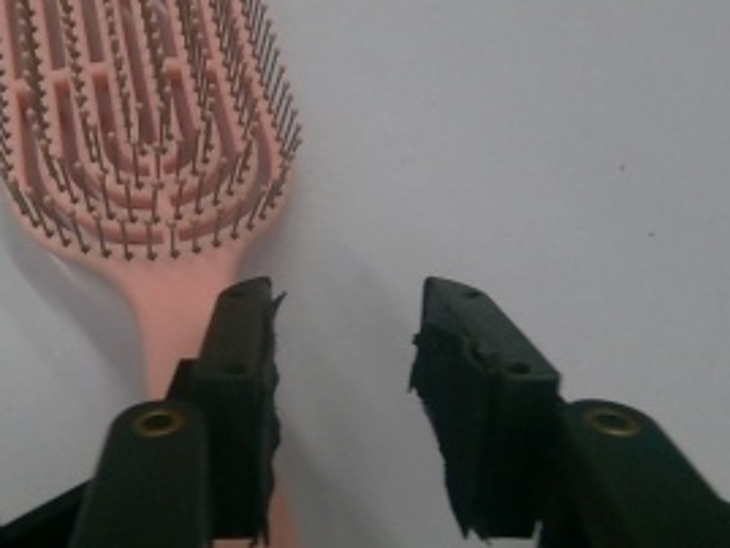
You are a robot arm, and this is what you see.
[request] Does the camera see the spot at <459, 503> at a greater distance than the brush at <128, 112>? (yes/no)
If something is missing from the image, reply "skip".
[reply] No.
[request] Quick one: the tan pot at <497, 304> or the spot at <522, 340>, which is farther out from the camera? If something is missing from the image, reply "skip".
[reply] skip
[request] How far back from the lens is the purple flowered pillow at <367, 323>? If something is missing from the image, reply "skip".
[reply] skip
